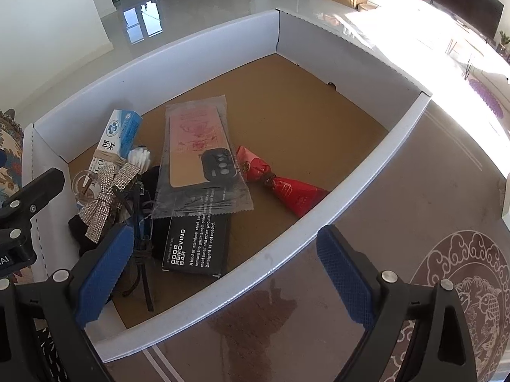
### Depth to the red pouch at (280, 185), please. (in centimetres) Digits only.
26.6

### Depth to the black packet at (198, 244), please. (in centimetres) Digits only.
22.1

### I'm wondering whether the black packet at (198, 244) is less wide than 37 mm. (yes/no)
no

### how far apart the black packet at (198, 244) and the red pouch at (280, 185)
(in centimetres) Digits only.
11.4

